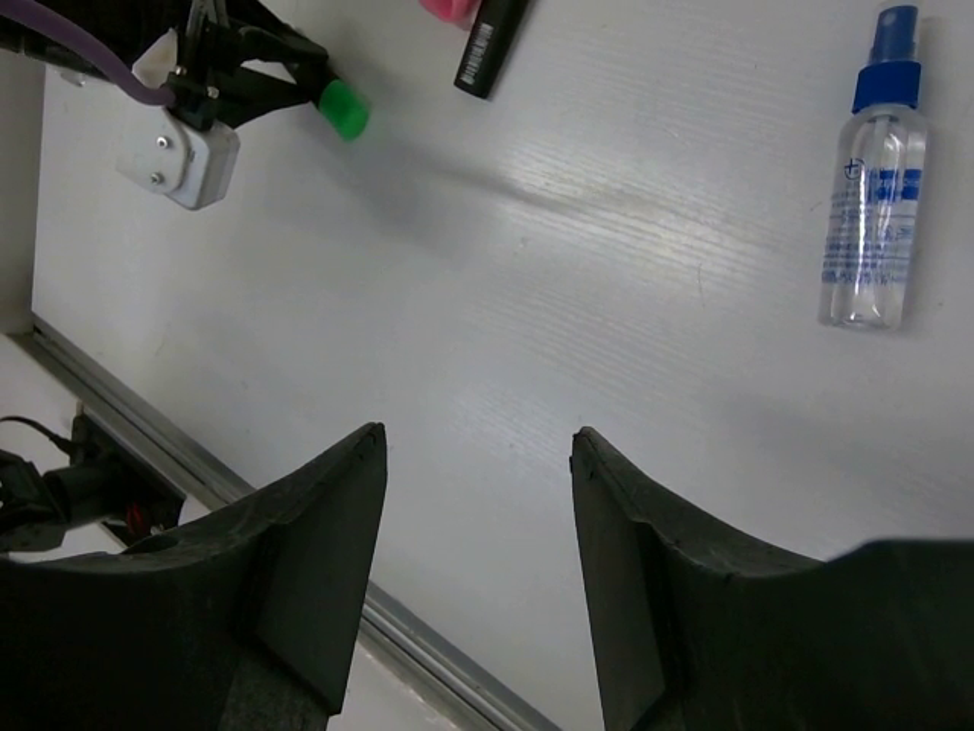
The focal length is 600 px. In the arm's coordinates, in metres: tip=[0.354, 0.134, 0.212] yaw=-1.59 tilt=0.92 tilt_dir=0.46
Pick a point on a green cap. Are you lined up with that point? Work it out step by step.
Green cap: at (340, 105)
Where the gripper would land, going straight down: (681, 370)
Gap right in the picture ≈ -0.224 m
Gap up in the picture ≈ 0.167 m
Picture right, in the arm's axes = (cos(yaw), sin(yaw)) = (cos(-1.59), sin(-1.59)) = (-0.019, -1.000)
Picture up, in the arm's axes = (-sin(yaw), cos(yaw)) = (1.000, -0.019)
Move = gap right × picture right + gap up × picture up = -0.224 × (-0.019, -1.000) + 0.167 × (1.000, -0.019) = (0.171, 0.221) m
Goal = tip + move = (0.354, 0.134) + (0.171, 0.221) = (0.525, 0.355) m
Distance to move = √(0.171² + 0.221²) = 0.279 m
Lined up (within 0.02 m)? 0.279 ≥ 0.02, so no
